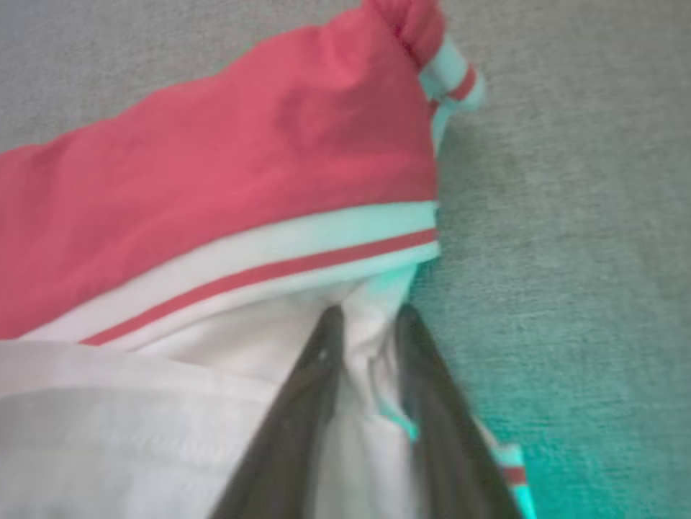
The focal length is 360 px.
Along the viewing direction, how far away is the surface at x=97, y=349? approximately 9.4 cm
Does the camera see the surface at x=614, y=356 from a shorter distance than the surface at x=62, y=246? yes
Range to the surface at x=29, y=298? approximately 10.5 cm
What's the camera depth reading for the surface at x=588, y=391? approximately 8.3 cm
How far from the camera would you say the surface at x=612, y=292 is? approximately 8.7 cm
